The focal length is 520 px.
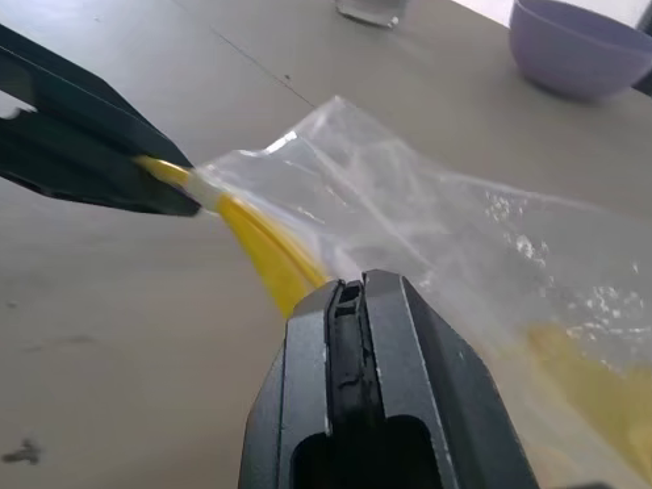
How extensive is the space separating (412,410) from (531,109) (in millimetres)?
433

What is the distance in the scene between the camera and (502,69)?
50.3 cm

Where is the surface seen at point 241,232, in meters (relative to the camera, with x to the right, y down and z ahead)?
(-0.022, -0.003, 0.134)

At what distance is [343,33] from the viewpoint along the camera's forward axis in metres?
0.47

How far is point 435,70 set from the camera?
459mm

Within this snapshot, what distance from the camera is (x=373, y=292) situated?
80 mm

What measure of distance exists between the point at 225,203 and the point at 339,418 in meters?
0.08

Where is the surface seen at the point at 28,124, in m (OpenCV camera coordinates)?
(-0.079, -0.032, 0.135)

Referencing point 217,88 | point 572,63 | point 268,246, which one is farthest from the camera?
point 572,63

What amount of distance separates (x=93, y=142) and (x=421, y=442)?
0.12 metres

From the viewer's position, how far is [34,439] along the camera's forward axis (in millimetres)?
132

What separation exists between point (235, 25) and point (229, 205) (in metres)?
0.32

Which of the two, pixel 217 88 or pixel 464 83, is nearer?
pixel 217 88

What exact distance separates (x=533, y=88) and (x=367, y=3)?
6.71 inches

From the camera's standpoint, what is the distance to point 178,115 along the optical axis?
28.1 cm

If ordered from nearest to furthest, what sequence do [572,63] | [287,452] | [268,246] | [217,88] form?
[287,452] < [268,246] < [217,88] < [572,63]

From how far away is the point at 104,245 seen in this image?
177 mm

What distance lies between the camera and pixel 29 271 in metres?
0.16

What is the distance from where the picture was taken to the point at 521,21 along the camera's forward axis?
0.46 metres

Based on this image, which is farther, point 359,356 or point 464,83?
point 464,83

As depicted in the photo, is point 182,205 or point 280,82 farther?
point 280,82

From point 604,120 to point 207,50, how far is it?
13.73 inches

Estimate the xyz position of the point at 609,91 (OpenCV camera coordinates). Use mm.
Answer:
(252, -136, 469)
